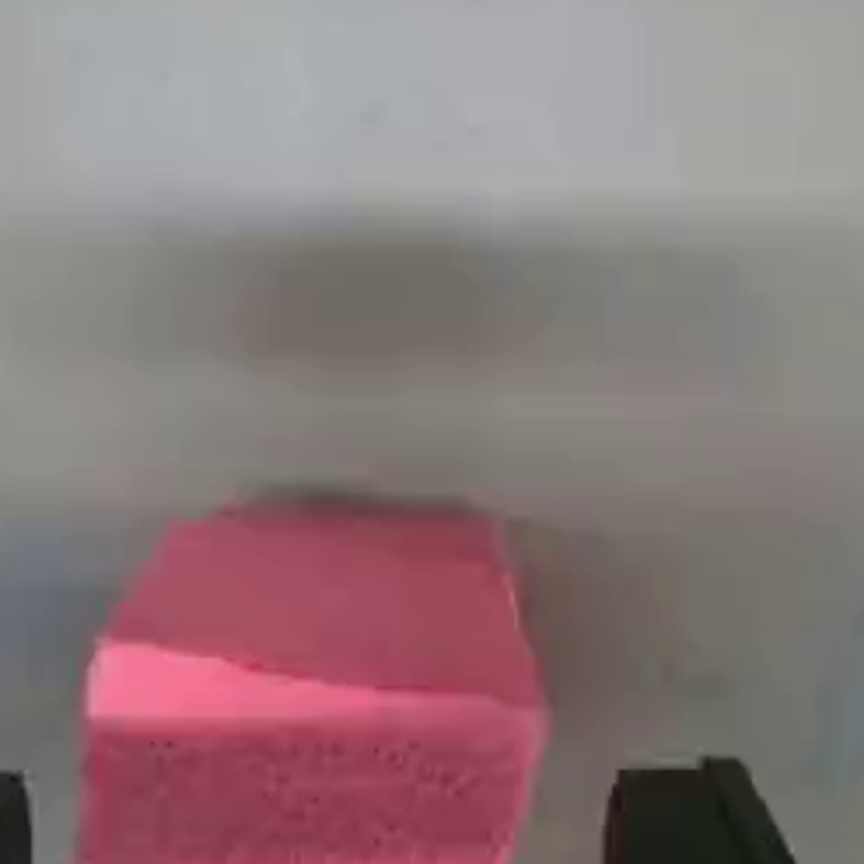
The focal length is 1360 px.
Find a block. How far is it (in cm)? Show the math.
Location: (313, 701)
Edge pixels: (84, 757), (516, 825)
Size in the image = √((516 - 84)² + (825 - 757)²) = 437 px
Real size ≈ 5.6 cm
Distance from the camera = focal length × real size / size in the image = 1360 × 5.6 / 437 = 17.4 cm
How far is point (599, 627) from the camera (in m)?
0.297
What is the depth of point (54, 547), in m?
0.292
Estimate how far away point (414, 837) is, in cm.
17.3
